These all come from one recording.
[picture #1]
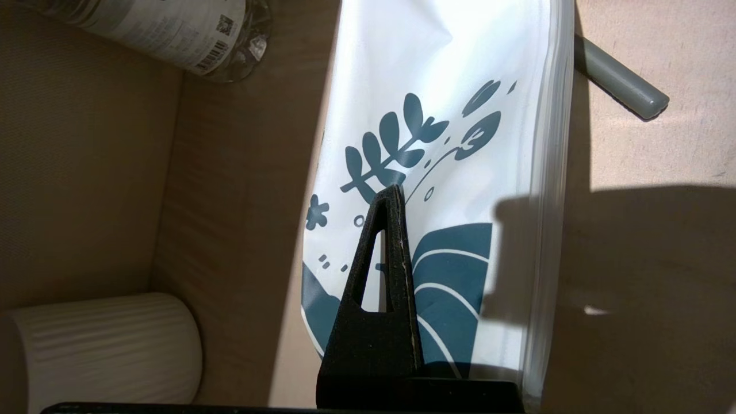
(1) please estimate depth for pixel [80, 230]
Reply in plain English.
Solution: Pixel [80, 230] has a depth from the camera of 253 millimeters.
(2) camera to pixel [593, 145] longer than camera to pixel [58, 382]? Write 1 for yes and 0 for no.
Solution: 0
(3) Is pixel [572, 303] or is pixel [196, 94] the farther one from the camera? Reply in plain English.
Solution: Between pixel [196, 94] and pixel [572, 303], the one that lies farther from the camera is pixel [196, 94].
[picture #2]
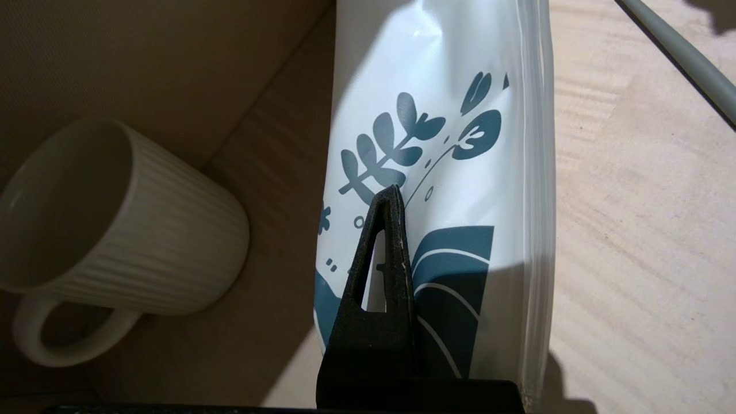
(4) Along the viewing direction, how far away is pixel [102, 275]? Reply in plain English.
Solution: Pixel [102, 275] is at a depth of 164 millimeters.
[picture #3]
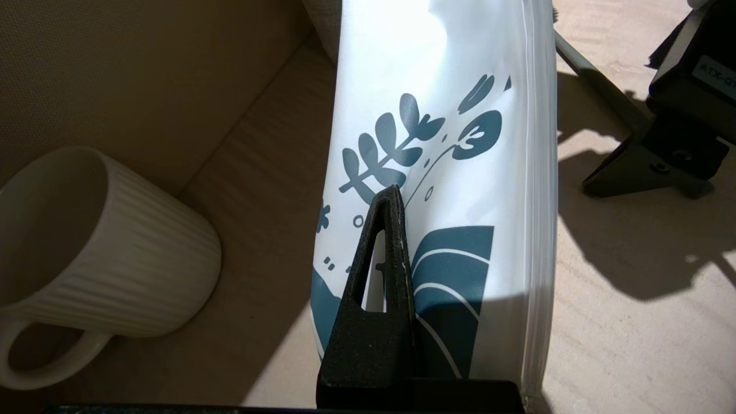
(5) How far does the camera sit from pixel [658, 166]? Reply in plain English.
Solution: The camera sees pixel [658, 166] at a depth of 164 millimeters.
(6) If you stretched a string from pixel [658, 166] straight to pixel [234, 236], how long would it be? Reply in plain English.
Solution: Measured point to point, pixel [658, 166] and pixel [234, 236] are 247 millimeters apart.
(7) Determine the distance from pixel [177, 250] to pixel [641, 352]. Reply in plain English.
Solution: The actual distance between pixel [177, 250] and pixel [641, 352] is close to 246 millimeters.
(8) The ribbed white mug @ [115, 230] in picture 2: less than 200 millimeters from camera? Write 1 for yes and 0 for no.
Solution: 1
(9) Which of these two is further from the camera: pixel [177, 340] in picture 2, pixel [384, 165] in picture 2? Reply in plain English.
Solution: Of the pair pixel [177, 340] in picture 2 and pixel [384, 165] in picture 2, the one farther out is pixel [177, 340] in picture 2.
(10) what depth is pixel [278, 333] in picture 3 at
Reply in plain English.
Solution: From the look of it, pixel [278, 333] in picture 3 is 225 millimeters from the camera.
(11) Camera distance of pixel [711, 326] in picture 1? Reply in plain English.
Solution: Pixel [711, 326] in picture 1 appears at a camera distance of 125 millimeters.
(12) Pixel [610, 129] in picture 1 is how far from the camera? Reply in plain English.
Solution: Pixel [610, 129] in picture 1 lies at roughly 143 millimeters from the camera.
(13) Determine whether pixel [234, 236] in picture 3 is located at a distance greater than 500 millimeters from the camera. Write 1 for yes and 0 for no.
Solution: 0
